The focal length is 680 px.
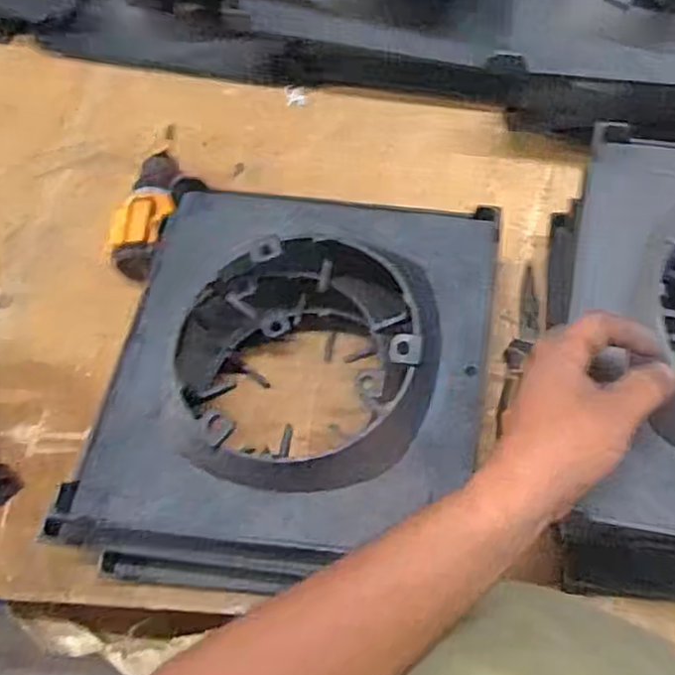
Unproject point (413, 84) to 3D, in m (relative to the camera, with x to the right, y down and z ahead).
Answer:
(0.096, -0.304, 0.788)

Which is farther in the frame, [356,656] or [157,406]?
[157,406]

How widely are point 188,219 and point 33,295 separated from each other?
0.754ft

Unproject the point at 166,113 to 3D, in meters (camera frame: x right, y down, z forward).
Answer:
(-0.182, -0.260, 0.819)

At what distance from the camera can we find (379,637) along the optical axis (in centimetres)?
35.0

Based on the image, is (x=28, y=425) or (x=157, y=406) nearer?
(x=157, y=406)

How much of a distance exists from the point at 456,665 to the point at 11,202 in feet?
2.245

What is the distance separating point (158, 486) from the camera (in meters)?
0.558

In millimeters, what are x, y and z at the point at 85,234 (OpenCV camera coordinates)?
(-249, -114, 785)

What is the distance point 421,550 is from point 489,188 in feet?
1.547

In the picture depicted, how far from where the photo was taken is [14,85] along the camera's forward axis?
2.906ft

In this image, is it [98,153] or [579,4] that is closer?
[579,4]

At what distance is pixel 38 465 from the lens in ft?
2.276

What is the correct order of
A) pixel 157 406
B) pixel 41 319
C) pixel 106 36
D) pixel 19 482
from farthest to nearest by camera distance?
pixel 106 36 > pixel 41 319 > pixel 19 482 > pixel 157 406

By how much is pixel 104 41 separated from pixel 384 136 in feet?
1.278

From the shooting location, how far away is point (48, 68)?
875mm

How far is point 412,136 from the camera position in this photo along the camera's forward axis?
0.754 m

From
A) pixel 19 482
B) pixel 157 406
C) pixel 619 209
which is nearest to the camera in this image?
pixel 619 209

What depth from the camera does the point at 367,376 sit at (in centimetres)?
57.8

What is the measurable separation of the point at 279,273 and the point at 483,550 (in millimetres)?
348

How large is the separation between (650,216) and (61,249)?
0.602m

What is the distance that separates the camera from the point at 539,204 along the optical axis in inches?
27.49

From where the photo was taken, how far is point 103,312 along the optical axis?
759 millimetres
